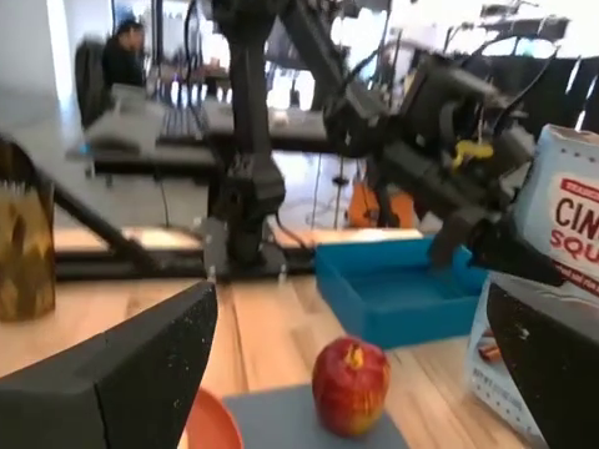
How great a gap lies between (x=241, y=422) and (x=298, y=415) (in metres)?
0.056

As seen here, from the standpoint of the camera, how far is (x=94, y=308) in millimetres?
530

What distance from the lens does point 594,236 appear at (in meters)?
0.297

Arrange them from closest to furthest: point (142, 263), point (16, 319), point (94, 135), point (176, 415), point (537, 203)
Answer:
point (176, 415), point (537, 203), point (16, 319), point (142, 263), point (94, 135)

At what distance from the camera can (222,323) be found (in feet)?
1.724

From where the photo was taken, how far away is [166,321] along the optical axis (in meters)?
0.079

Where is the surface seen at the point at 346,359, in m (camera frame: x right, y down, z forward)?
(0.042, 0.121, 0.356)

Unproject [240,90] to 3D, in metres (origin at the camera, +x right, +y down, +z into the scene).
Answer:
(-0.079, -0.180, 0.545)

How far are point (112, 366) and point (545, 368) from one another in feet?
0.270

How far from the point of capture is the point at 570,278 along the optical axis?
0.313 metres

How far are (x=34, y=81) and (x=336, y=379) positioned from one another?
562.0cm

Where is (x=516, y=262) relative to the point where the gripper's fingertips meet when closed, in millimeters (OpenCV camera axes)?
(170, 13, 226)

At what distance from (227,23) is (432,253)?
0.388m

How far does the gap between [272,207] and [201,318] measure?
51.2 cm

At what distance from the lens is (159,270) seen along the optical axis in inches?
23.60

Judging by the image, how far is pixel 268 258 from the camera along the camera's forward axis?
0.653m

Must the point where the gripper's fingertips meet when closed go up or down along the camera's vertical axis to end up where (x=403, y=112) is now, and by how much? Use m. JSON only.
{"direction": "up", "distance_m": 0.131}

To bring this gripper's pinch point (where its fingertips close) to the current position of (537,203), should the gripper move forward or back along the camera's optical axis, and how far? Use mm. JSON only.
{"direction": "forward", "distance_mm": 219}

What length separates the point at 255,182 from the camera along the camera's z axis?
0.564 metres

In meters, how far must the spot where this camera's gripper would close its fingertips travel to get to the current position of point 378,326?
0.389

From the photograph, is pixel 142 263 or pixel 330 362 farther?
pixel 142 263

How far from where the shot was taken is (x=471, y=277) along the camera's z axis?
24.99 inches

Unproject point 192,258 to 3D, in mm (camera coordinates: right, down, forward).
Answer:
(-165, 53, 635)

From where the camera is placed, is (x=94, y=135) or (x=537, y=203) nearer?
(x=537, y=203)

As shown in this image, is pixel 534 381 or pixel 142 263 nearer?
pixel 534 381

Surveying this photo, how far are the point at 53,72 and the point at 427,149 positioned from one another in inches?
216.85

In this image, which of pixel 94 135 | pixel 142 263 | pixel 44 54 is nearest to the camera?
pixel 142 263
